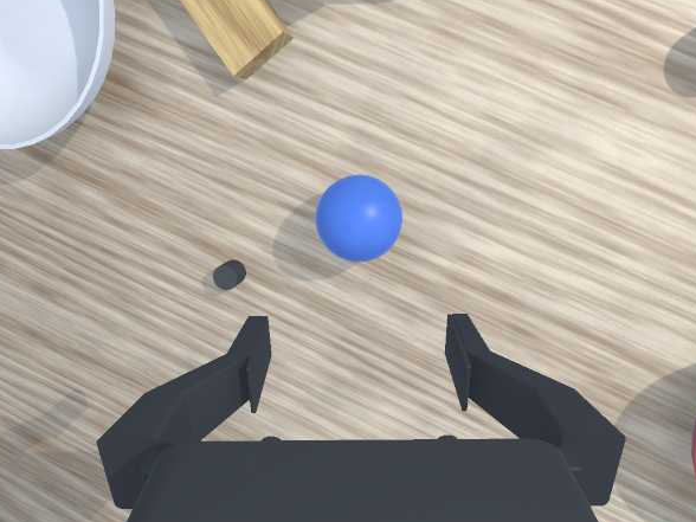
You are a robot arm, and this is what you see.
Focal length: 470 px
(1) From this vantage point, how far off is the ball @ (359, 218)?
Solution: 281 millimetres from the camera.
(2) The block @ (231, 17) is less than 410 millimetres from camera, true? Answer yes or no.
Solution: Yes
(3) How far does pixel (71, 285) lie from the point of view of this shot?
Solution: The camera is 404 millimetres from pixel (71, 285).
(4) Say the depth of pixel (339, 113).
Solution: Somewhere near 322 millimetres.
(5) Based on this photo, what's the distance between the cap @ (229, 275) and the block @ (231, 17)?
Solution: That's roughly 174 millimetres.
